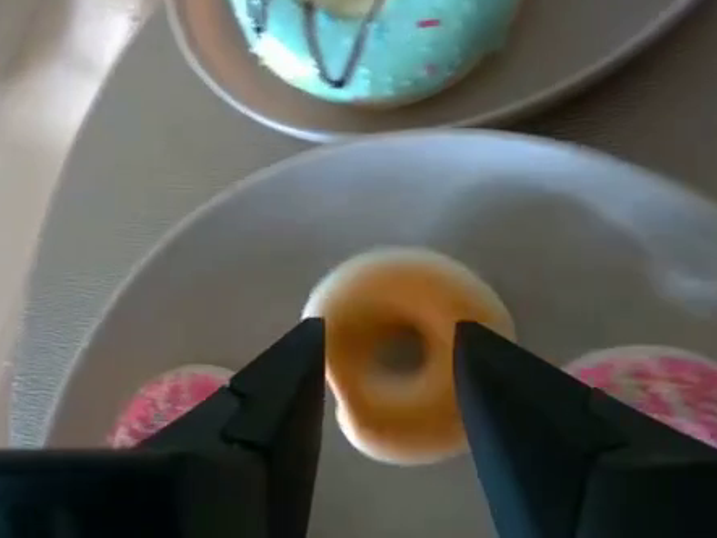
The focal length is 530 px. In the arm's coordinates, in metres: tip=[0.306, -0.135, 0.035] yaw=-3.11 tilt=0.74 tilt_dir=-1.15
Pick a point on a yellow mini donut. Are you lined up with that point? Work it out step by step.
Yellow mini donut: at (395, 290)
Going straight down, the gripper lands at: (405, 350)
Error right in the image ≈ 0.000 m
Error up in the image ≈ 0.011 m
Image right, in the arm's axes = (cos(yaw), sin(yaw)) = (cos(-3.11), sin(-3.11)) = (-1.000, -0.032)
Image up, in the arm's axes = (-sin(yaw), cos(yaw)) = (0.032, -1.000)
Move = error right × image right + error up × image up = 0.000 × (-1.000, -0.032) + 0.011 × (0.032, -1.000) = (0.000, -0.011) m
Goal = tip + move = (0.306, -0.135) + (0.000, -0.011) = (0.306, -0.146) m
Length of the move = √(0.000² + (-0.011)²) = 0.011 m
Lined up (within 0.02 m)? 0.011 < 0.02, so yes
